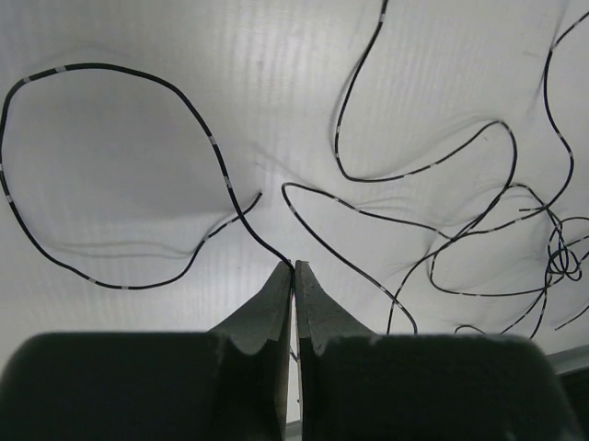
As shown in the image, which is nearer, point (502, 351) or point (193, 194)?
point (502, 351)

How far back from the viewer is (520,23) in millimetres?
160

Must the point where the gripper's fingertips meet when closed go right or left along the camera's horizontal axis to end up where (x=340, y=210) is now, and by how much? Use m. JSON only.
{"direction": "right", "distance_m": 0.032}

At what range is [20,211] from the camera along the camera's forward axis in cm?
14.5

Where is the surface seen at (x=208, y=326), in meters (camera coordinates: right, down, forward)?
(-0.042, 0.055, 0.206)

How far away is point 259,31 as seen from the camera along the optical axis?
5.29 inches

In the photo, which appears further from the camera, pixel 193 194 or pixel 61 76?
pixel 193 194

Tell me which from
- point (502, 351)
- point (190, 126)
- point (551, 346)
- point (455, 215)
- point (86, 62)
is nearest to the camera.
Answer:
point (502, 351)

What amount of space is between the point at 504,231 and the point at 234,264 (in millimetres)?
179

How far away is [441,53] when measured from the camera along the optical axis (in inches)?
6.19

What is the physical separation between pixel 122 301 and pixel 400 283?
164 mm

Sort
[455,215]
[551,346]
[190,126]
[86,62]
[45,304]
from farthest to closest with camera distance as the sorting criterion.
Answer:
[551,346] > [455,215] > [45,304] > [190,126] > [86,62]

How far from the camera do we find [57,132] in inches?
5.28

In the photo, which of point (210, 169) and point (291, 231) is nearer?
point (210, 169)

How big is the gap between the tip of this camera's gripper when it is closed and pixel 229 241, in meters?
0.040

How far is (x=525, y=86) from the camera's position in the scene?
0.584 feet

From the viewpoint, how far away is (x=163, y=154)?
14.9 cm

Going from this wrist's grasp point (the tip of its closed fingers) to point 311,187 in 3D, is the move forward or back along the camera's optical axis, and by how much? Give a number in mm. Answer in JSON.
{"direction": "forward", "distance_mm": 26}

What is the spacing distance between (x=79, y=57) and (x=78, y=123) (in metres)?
0.023

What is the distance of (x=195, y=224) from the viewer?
0.170 metres

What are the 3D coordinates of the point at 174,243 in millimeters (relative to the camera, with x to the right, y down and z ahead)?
(-51, 6, 172)

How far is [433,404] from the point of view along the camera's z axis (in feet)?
0.095

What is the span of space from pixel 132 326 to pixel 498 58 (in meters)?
0.227

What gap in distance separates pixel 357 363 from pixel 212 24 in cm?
13.5

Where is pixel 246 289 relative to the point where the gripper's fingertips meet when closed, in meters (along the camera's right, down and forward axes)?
(-0.018, 0.015, 0.049)

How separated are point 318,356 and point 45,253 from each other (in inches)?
6.23

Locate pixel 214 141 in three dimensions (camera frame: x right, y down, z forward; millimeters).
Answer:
(-28, -38, 151)
